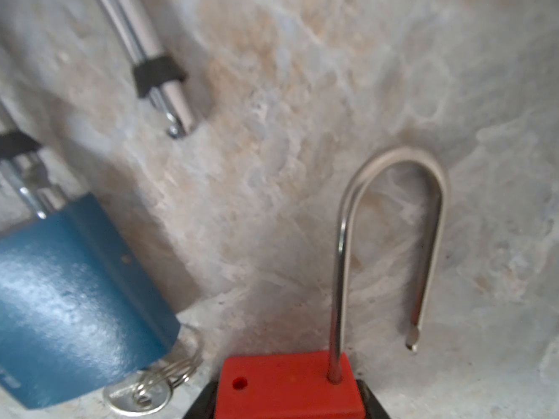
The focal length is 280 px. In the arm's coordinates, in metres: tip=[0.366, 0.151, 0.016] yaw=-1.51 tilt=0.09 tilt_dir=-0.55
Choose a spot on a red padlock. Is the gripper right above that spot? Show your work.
Red padlock: at (289, 410)
Where the gripper would land: (275, 399)
Error right in the picture ~ 0.003 m
Error up in the picture ~ 0.016 m, after correcting for the viewing angle (in raw pixels, the point is below the landing spot)
Picture right, in the arm's axes = (cos(yaw), sin(yaw)) = (cos(-1.51), sin(-1.51)) = (0.061, -0.998)
Picture up, in the arm's axes = (-sin(yaw), cos(yaw)) = (0.998, 0.061)
Move = error right * picture right + error up * picture up = 0.003 * (0.061, -0.998) + 0.016 * (0.998, 0.061) = (0.016, -0.002) m
New position = tip + move = (0.366, 0.151) + (0.016, -0.002) = (0.382, 0.149) m
Distance to move = sqrt(0.016**2 + (-0.002)**2) = 0.016 m
Lined up (within 0.02 m)? 0.016 < 0.02, so yes
